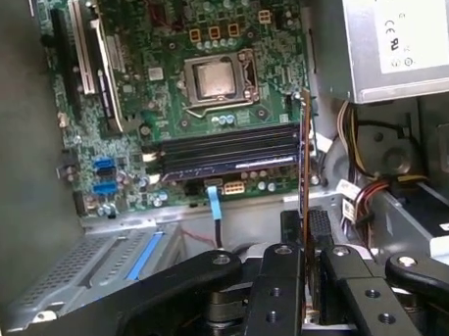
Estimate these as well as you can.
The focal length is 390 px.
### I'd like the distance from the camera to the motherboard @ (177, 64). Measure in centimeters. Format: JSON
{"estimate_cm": 37.1}

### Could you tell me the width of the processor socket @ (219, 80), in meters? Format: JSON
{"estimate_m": 0.048}

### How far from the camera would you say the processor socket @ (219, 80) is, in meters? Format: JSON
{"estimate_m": 0.368}

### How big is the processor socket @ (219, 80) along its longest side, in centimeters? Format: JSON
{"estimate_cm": 6.8}

